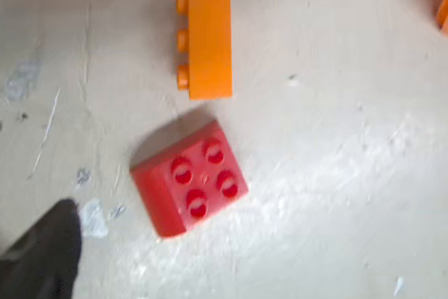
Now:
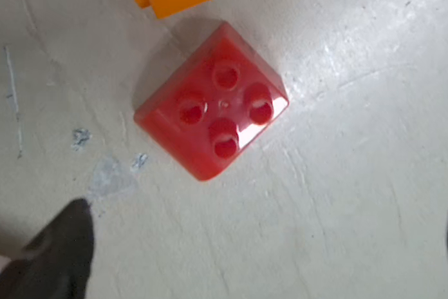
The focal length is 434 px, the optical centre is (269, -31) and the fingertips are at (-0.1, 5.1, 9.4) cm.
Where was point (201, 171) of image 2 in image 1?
[167, 229]
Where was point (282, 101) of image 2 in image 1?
[243, 190]
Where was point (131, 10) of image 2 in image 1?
[157, 90]
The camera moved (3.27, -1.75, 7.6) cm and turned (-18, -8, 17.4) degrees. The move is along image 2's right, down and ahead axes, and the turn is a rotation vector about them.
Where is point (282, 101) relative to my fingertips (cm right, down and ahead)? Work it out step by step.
Same point in image 1: (243, 190)
Lens distortion: small, but non-square pixels can throw off triangulation
Depth by eye ≈ 14.5 cm
Right of the camera ≈ 0.4 cm
Down from the camera ≈ 4.1 cm
Offset = (right, down, depth) − fingertips = (0.4, 4.1, 14.5) − (-0.1, 5.1, 9.4) = (0.5, -1.0, 5.1) cm
Between the fingers? no
